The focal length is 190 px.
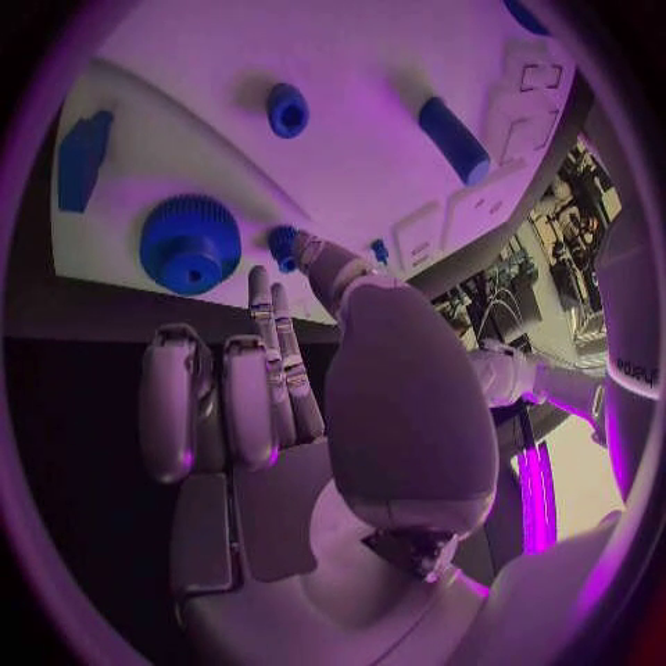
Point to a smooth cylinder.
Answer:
[455,138]

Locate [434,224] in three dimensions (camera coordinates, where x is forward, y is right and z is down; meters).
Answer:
(0.177, 0.120, -0.098)

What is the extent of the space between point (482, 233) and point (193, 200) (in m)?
0.393

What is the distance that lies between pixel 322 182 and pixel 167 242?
93mm

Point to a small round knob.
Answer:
[287, 110]

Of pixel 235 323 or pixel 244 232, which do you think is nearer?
pixel 244 232

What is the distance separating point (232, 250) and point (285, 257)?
34 mm

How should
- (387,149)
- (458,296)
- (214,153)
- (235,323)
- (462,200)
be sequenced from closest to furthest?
(214,153)
(387,149)
(462,200)
(235,323)
(458,296)

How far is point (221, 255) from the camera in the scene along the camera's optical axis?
0.323ft

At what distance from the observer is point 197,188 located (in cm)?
7.2

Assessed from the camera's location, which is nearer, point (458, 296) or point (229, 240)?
point (229, 240)

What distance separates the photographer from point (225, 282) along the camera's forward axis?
145mm

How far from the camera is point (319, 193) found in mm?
107

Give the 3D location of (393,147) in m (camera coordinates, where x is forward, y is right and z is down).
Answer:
(0.087, 0.039, -0.089)

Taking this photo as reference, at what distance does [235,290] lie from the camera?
162 mm

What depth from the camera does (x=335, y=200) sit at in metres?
0.116

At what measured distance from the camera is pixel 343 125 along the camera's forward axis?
0.071 meters

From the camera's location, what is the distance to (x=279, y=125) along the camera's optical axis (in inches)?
1.78

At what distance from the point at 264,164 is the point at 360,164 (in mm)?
56
